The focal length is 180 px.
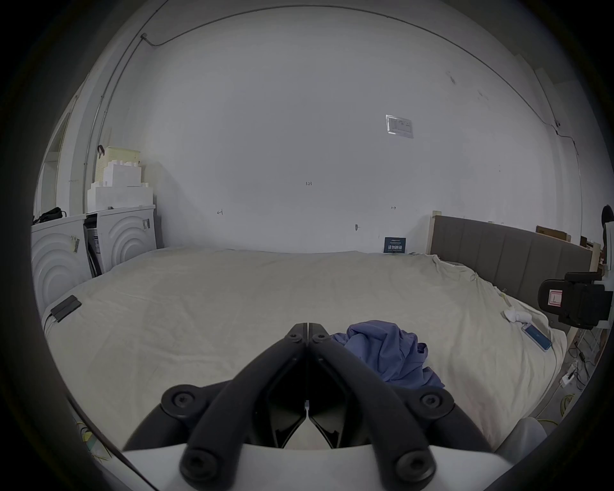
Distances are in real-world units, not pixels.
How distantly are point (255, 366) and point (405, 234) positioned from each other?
1.385m

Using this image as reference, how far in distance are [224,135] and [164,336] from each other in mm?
1318

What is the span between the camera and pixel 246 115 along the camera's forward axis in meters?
1.051

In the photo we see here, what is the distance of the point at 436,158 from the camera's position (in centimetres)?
108.1

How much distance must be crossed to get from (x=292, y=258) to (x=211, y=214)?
718 millimetres

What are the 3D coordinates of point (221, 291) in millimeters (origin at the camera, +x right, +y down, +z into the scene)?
(-302, 161, 582)

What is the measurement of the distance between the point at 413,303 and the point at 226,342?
1.891 ft

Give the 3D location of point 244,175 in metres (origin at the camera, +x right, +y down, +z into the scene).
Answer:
(-0.440, -0.490, 1.157)

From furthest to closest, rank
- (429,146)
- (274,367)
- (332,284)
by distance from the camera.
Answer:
(429,146), (332,284), (274,367)

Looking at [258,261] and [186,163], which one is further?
[186,163]

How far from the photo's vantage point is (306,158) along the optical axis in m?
1.126

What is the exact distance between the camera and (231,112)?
1042 mm

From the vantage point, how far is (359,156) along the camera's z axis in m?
1.114

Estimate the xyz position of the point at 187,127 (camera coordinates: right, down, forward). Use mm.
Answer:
(-979, -975, 1057)

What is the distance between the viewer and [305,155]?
1122 mm

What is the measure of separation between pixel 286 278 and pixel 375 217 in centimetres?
80.0

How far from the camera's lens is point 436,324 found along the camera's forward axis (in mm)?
408

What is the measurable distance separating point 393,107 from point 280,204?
3.755 feet

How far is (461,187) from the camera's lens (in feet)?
3.657

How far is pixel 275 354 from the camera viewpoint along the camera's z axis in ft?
0.243

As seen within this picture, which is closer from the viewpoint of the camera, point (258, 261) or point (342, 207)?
point (258, 261)

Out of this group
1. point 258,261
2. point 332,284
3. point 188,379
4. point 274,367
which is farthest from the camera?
point 258,261
